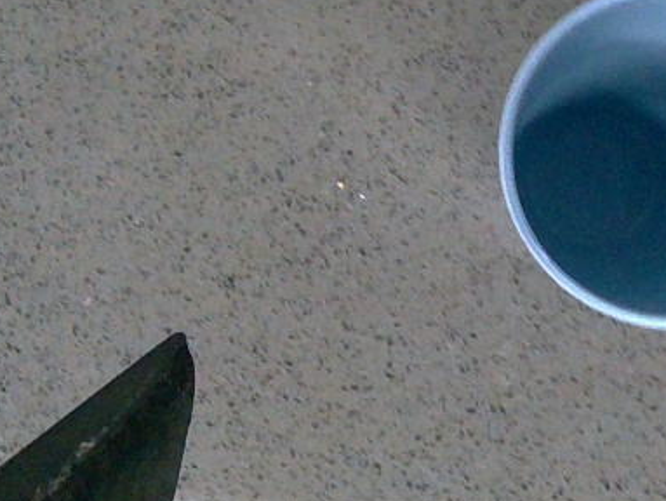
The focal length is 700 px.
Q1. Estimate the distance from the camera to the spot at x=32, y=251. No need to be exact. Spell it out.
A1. eleven inches

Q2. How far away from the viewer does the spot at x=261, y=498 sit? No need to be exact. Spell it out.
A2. ten inches

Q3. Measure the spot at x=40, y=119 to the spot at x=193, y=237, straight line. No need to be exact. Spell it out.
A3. three inches

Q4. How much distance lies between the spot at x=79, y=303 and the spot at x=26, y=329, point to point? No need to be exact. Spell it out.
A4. one inch

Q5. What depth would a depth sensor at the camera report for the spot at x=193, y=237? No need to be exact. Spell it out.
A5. eleven inches

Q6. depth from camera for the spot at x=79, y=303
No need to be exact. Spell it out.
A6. eleven inches

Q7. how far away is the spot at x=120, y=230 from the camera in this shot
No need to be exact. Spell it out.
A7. eleven inches

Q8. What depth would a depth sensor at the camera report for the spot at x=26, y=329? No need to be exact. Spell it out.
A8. eleven inches

